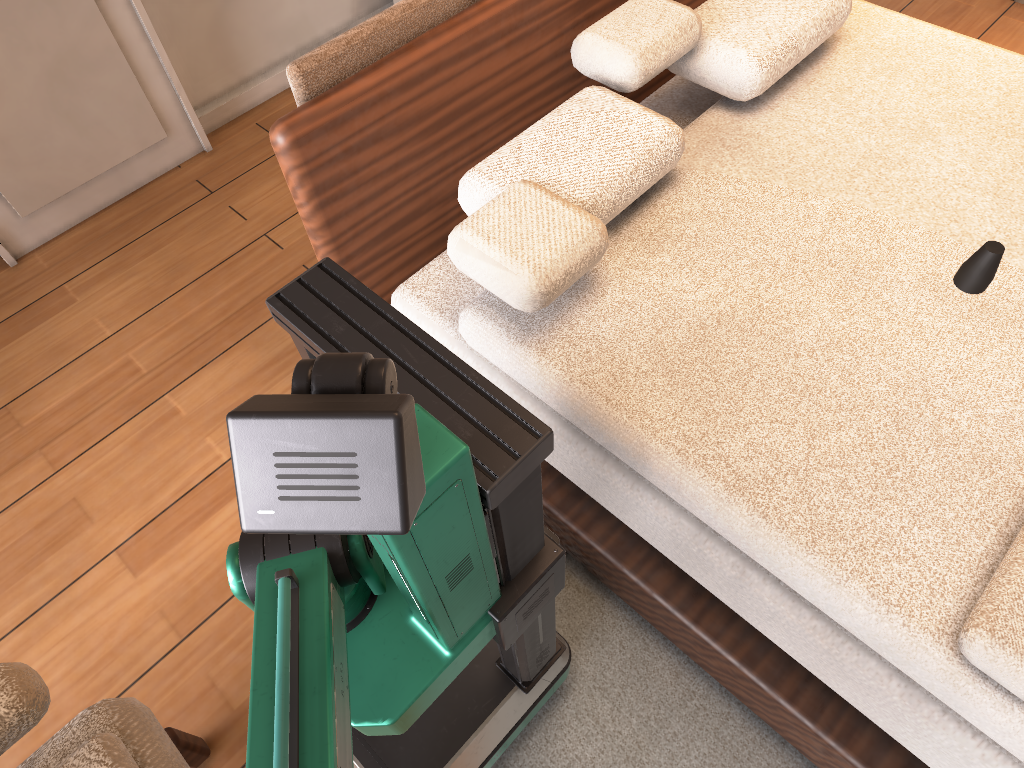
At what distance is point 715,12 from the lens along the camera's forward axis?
85.97 inches

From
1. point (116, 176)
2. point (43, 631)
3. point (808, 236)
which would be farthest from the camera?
point (116, 176)

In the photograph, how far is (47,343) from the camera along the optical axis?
2.61 m

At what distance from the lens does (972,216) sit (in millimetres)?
1870

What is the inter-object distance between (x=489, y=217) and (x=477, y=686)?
1.10m

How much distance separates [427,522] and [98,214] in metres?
2.97

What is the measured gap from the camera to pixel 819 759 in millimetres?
1650

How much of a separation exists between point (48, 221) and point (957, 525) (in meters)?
3.28

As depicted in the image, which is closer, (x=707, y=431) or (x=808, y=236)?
(x=707, y=431)

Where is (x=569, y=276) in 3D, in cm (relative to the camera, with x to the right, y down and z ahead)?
(13.4, -25.0, 164.5)

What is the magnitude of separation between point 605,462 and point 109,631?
148.4cm

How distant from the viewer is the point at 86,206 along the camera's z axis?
295.6 cm

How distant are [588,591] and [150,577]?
128.0 cm

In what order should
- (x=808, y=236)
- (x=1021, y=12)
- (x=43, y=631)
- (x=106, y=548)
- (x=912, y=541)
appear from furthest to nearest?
(x=1021, y=12) > (x=106, y=548) > (x=43, y=631) > (x=808, y=236) > (x=912, y=541)

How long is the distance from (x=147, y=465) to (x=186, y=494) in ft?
0.63

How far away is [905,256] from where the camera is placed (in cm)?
180.5

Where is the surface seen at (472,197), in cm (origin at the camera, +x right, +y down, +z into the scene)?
(-10.2, -48.1, 182.1)

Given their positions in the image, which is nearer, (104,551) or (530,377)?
(530,377)

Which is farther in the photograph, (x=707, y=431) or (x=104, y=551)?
(x=104, y=551)

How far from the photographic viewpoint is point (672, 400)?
5.255ft

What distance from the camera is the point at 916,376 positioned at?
1.60 metres

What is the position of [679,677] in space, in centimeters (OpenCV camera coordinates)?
(43.2, 75.8, 182.3)

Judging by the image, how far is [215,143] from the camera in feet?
10.60
